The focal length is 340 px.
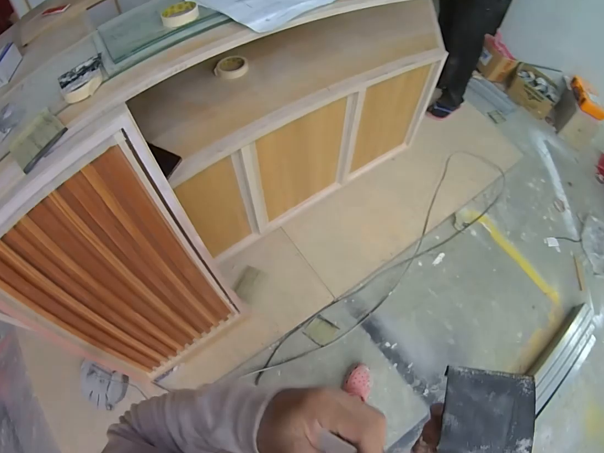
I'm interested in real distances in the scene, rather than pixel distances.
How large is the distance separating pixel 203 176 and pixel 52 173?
1.563 ft

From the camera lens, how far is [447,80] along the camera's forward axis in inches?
69.60

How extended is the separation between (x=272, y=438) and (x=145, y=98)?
1.00 metres

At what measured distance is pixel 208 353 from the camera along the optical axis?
1.20 m

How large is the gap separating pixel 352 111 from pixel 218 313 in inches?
32.29

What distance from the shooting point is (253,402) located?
9.02 inches

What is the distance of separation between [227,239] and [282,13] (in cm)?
88.4

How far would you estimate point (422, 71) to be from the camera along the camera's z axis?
3.675ft

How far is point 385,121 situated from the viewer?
4.153ft

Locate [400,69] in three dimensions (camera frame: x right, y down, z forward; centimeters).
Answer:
(32.3, -53.8, 102.9)

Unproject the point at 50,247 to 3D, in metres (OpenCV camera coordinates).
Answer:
(-0.521, 0.028, 0.561)

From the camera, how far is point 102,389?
1093mm

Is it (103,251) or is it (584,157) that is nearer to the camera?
(103,251)

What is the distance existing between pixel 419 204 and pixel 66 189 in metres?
1.44

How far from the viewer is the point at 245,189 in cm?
105.1

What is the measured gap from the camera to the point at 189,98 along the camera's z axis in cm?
94.5

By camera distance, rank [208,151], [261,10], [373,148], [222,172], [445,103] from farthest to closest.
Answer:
1. [445,103]
2. [373,148]
3. [222,172]
4. [208,151]
5. [261,10]

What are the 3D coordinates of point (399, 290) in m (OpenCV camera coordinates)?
(0.440, 0.283, 1.467)

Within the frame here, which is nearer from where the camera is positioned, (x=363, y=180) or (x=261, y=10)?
(x=261, y=10)

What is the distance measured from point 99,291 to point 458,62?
1.92 m

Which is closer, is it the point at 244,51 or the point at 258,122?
the point at 258,122

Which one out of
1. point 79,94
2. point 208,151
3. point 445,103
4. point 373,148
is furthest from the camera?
point 445,103

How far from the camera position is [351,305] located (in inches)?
56.63
